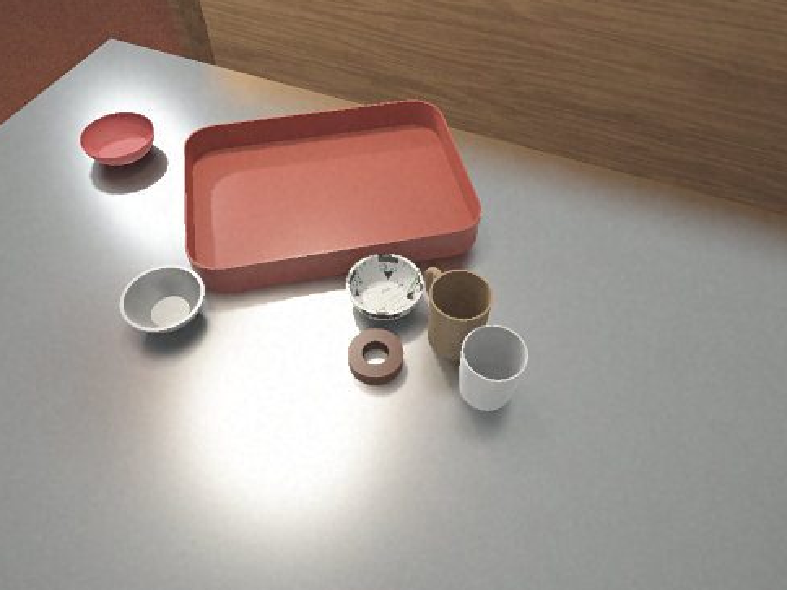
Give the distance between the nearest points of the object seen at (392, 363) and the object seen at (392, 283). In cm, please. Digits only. 1.3
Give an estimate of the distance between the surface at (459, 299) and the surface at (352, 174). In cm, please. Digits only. 29.5
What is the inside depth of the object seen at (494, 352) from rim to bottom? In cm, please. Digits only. 7.3
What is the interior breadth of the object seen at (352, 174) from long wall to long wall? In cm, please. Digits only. 28.0
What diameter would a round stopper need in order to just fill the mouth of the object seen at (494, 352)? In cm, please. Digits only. 6.6
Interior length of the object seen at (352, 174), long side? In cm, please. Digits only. 38.3
